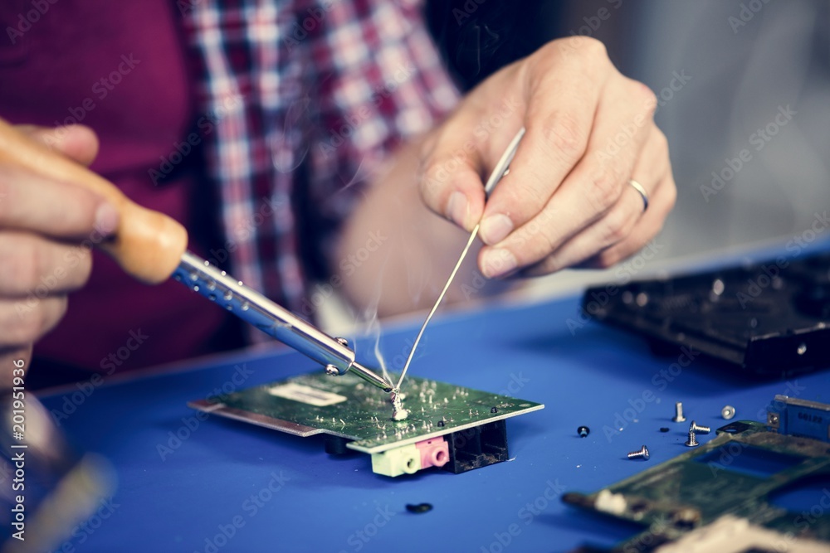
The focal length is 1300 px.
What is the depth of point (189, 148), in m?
0.661
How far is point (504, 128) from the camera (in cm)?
56.3
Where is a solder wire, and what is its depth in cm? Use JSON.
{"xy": [487, 189], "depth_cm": 52.6}
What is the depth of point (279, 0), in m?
0.675
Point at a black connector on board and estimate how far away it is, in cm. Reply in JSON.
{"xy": [477, 447], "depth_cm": 44.9}
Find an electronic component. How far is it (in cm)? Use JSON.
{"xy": [370, 424], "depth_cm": 46.0}
